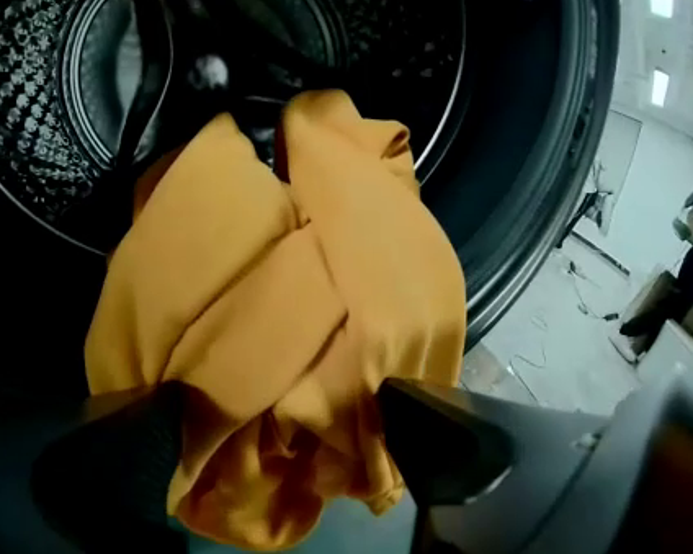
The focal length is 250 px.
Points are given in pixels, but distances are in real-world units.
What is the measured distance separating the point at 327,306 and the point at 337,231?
0.04 m

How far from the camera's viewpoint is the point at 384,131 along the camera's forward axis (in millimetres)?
135

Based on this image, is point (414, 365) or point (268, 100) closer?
point (414, 365)

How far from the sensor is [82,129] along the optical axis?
0.23 metres

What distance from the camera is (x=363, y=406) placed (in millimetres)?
111

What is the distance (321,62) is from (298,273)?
492mm

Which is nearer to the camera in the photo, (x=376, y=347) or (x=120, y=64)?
(x=376, y=347)

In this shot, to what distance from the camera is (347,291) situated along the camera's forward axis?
0.367 feet

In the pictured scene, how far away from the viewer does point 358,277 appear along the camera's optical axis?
0.375 ft

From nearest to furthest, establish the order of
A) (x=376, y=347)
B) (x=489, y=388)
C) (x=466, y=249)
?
(x=376, y=347) < (x=466, y=249) < (x=489, y=388)

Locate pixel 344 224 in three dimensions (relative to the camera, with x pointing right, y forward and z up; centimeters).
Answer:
(-0.1, 11.6, 2.5)

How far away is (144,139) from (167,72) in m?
0.13

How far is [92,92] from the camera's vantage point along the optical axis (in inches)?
8.02

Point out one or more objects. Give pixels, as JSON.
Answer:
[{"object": "orange garment", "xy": [278, 291]}, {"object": "washing machine", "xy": [17, 66]}]

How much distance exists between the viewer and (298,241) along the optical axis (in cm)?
11.0

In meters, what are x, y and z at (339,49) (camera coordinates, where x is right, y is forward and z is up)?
(0.009, 0.366, 0.425)

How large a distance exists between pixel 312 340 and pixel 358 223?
2.31 inches

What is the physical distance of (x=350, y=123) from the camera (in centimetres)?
12.8
